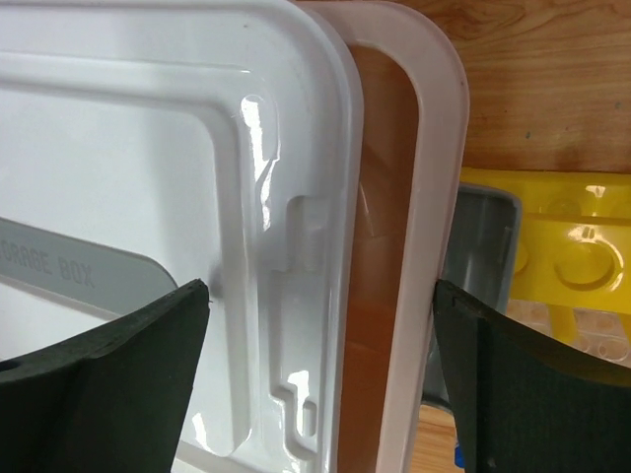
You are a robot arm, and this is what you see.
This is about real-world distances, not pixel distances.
Work out how far the spot at (72,359) is from the spot at (594,138).
Answer: They're about 259 millimeters apart.
Report the depth value at the spot at (232,232).
Answer: 145 millimeters.
Give the depth of the spot at (72,359) relative to the camera.
Answer: 79 millimeters.
depth from camera for the spot at (592,33)
Answer: Somewhere near 210 millimeters.
Tell which is farther away: the spot at (594,138) or the spot at (245,183).
Answer: The spot at (594,138) is farther.
The spot at (459,249) and the spot at (558,188): which one is nearer to the camera?
Answer: The spot at (459,249) is nearer.
how far the spot at (592,33) from the spot at (558,188)
Answer: Close to 82 millimeters.
